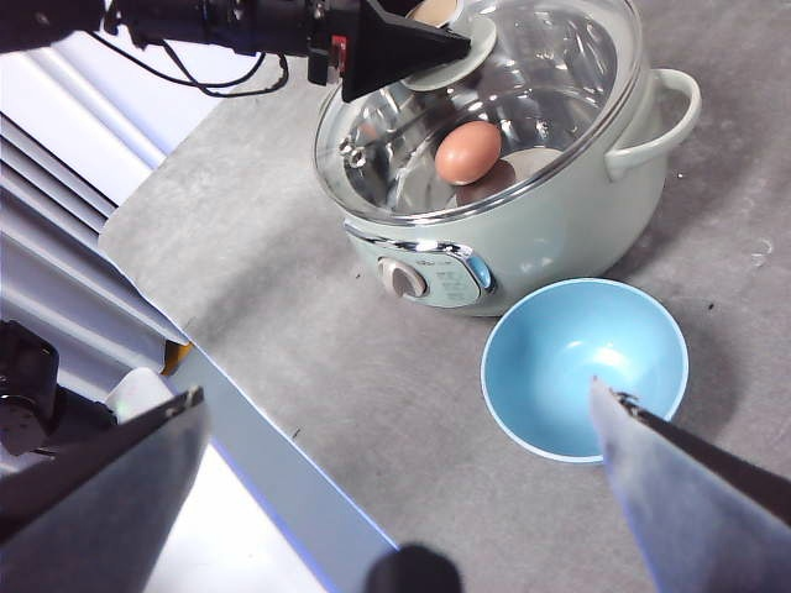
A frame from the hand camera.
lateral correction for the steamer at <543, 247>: Right by 8.8 centimetres.
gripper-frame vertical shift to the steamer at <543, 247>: Down by 2.8 centimetres.
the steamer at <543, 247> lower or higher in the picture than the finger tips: Higher.
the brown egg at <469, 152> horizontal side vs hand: Right.
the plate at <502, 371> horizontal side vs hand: Right.
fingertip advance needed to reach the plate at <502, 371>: 21.8 centimetres.
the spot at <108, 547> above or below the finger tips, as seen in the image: Below.
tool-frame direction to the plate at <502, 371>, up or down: Down.
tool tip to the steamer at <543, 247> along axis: 22.6 centimetres.
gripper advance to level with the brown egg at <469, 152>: 33.2 centimetres.
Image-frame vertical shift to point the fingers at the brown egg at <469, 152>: Up.
